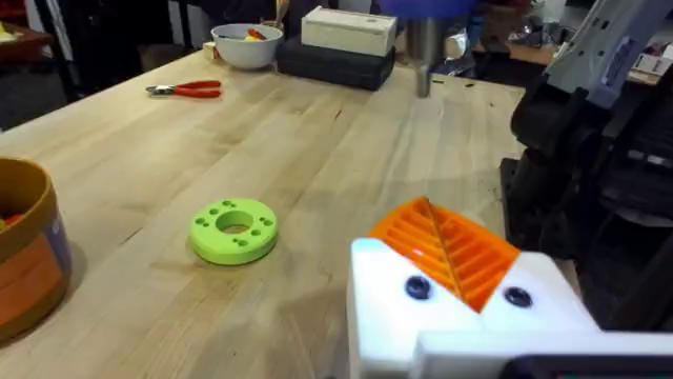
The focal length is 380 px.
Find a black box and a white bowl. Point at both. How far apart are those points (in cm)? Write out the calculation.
Black box: at (337, 65), depth ≈ 78.6 cm
White bowl: at (244, 43), depth ≈ 78.1 cm
Offset in the image plane ≈ 19.4 cm
Depth offset = 78.6 - 78.1 = 0.5 cm
Total distance = sqrt(offset in the image plane^2 + depth offset^2) = sqrt(19.4^2 + 0.5^2) = 19.4 cm
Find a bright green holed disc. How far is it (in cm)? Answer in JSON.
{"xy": [233, 228], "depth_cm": 41.3}
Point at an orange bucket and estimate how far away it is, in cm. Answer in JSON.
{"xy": [26, 253], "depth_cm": 27.4}
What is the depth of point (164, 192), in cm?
46.5
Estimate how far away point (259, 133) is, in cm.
60.7
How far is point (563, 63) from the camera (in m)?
0.39
